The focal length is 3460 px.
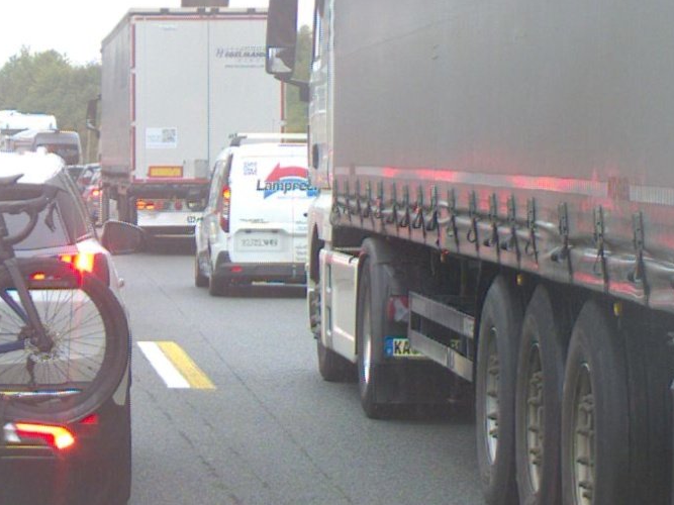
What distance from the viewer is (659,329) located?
9.31 metres

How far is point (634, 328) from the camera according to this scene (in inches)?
366

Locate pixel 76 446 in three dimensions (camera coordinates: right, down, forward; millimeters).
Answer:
(-1022, 762, 13591)

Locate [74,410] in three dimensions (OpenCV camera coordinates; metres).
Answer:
(-1.04, 0.63, 13.75)

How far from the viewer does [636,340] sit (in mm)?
9300

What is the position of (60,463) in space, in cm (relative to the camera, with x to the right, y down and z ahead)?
(-108, 82, 1355)

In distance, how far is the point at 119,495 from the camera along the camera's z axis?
48.0ft

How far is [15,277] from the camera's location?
13.6 metres

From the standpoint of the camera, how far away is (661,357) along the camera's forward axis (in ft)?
30.6

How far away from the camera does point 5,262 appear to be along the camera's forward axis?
1380cm

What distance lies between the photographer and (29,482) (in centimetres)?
1379

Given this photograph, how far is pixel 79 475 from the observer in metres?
13.6
